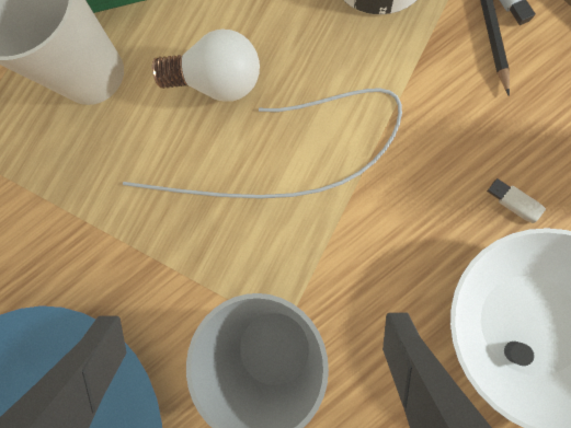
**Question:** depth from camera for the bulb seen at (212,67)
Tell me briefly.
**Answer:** It's 303 millimetres away.

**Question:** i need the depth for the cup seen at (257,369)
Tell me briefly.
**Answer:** Roughly 302 millimetres.

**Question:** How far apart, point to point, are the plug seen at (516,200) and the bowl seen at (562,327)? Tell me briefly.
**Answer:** About 97 millimetres apart.

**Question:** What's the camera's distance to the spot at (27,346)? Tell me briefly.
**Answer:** About 321 millimetres.

